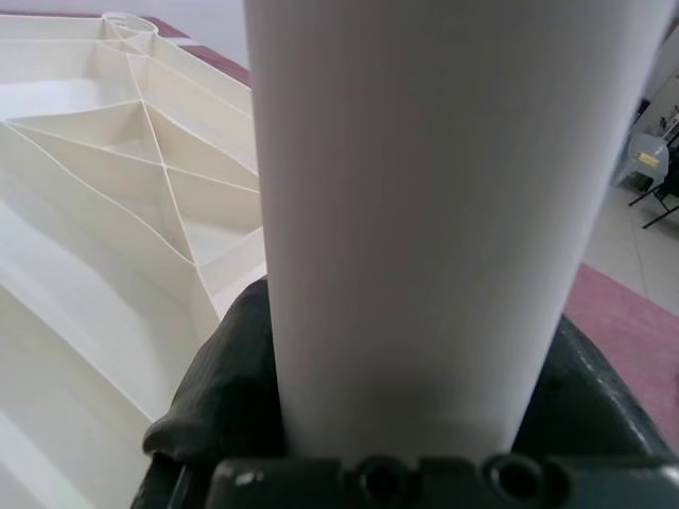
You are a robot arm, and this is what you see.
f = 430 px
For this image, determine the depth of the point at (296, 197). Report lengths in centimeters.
5.7cm
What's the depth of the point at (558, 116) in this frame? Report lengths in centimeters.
4.8cm
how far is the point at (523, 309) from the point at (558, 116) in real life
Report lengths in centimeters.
2.7cm
